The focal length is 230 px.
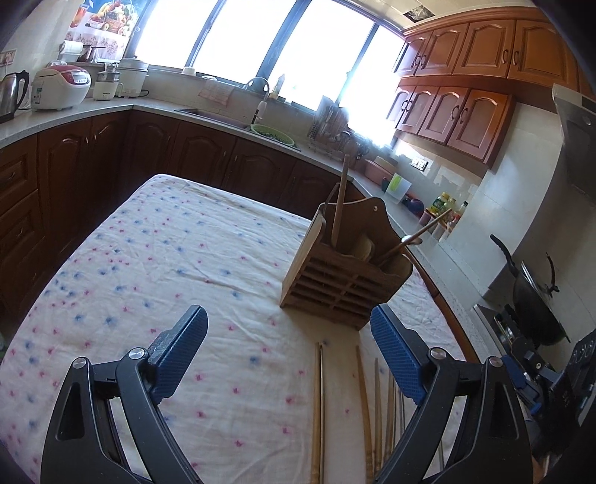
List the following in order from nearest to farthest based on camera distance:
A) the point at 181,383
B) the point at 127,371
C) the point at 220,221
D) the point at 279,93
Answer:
the point at 127,371
the point at 181,383
the point at 220,221
the point at 279,93

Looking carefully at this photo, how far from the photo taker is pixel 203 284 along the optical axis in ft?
0.957

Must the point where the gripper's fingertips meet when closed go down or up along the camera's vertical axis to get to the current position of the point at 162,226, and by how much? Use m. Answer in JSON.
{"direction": "up", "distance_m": 0.066}

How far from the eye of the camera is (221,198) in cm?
49.9

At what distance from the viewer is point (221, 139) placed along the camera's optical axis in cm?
113.1

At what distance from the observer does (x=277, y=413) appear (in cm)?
18.6

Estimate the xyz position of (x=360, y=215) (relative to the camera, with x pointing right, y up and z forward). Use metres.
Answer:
(0.103, 0.040, 0.308)

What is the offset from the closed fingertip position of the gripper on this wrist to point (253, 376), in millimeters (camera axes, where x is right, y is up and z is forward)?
(-35, -106, 83)

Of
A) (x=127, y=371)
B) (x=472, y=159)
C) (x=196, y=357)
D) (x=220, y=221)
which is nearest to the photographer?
(x=127, y=371)

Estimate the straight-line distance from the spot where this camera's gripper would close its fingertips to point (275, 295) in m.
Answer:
0.209

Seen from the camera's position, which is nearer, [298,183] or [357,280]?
[357,280]

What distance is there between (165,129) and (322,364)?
134.8 centimetres

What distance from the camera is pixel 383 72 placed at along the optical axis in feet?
4.900

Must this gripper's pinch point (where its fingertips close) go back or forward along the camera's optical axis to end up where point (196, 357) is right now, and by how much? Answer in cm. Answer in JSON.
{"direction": "forward", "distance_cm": 7.4}

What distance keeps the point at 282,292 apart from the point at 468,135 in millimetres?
1179

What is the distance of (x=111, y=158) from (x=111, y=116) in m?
0.271

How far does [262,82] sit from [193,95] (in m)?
0.537

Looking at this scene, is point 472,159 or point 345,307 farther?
point 472,159

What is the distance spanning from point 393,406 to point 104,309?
1.247 ft

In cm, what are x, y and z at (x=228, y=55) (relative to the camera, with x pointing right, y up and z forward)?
(-48.2, 156.3, 137.9)

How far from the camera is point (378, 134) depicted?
69.35 inches

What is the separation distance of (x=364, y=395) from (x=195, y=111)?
1697 millimetres

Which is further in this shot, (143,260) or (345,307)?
(345,307)

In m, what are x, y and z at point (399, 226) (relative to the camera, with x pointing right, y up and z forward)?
(0.430, 0.067, 0.804)

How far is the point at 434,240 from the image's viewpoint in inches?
37.19

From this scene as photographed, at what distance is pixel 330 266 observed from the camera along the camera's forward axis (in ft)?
0.920

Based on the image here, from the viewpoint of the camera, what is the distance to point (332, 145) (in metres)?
1.534
